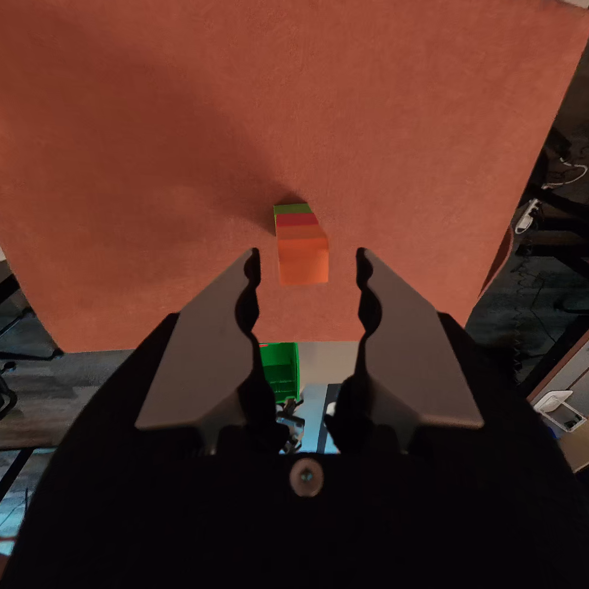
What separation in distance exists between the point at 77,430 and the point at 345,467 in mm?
57

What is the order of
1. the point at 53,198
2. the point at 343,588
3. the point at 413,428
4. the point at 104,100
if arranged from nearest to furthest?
the point at 343,588 < the point at 413,428 < the point at 104,100 < the point at 53,198

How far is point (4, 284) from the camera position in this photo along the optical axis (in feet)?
3.541

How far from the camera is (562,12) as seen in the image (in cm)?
15.2

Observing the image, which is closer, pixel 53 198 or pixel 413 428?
pixel 413 428

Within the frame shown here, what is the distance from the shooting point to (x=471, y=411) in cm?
6.3

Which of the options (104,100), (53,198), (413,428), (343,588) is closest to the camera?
(343,588)

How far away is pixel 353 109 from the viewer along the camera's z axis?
0.173m

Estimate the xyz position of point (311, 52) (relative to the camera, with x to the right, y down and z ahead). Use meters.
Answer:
(0.011, -0.141, 0.157)

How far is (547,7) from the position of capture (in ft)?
0.494

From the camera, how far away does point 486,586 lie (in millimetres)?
39

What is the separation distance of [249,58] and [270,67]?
12 mm

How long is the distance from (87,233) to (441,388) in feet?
0.738

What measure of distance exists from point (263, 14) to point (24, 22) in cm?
11.8

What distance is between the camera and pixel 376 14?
0.490 feet

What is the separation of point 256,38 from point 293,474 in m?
0.203

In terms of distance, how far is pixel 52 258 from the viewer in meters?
0.204

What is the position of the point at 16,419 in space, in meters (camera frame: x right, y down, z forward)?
(-2.372, 1.068, 2.683)

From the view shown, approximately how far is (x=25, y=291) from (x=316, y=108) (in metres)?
0.237

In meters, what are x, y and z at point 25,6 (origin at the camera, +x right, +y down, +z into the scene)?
(-0.129, -0.141, 0.140)

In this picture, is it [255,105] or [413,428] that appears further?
[255,105]

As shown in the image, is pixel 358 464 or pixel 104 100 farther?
pixel 104 100

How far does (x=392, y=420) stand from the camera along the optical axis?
67 mm
